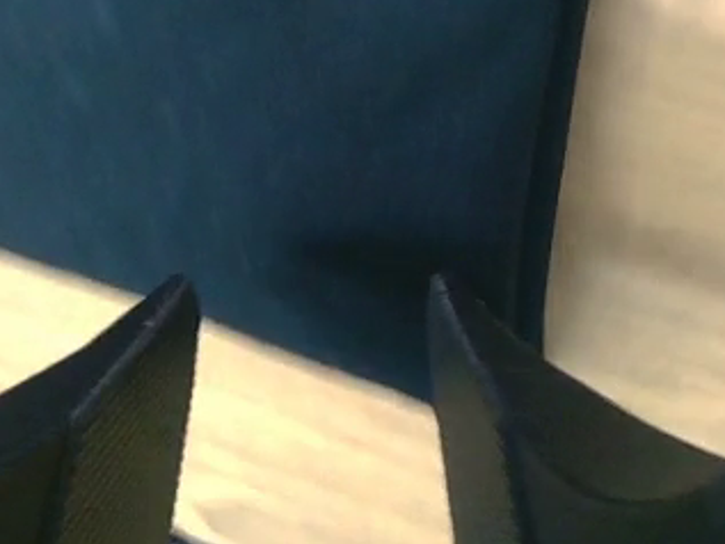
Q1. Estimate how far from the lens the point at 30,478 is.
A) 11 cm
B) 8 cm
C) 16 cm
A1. B) 8 cm

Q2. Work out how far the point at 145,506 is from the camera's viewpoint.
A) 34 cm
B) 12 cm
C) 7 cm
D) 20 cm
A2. B) 12 cm

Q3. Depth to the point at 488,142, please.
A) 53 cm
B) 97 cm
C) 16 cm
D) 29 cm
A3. C) 16 cm

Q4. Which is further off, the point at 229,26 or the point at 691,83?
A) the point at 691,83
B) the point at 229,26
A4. B) the point at 229,26

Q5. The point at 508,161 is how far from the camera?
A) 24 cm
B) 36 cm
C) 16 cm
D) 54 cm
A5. C) 16 cm

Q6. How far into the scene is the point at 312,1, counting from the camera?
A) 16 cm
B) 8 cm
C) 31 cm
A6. A) 16 cm

